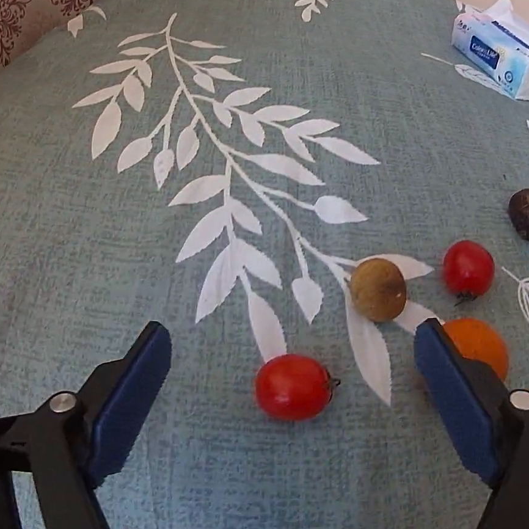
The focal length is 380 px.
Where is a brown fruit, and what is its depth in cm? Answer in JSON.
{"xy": [377, 289], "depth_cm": 15.2}
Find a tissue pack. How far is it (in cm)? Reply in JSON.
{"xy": [510, 57], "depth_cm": 31.2}
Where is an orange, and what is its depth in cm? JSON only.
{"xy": [480, 344], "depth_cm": 12.8}
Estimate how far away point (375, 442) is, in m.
0.126
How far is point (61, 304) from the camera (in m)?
0.142
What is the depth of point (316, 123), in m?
0.247
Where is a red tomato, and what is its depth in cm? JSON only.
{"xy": [294, 386], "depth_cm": 12.0}
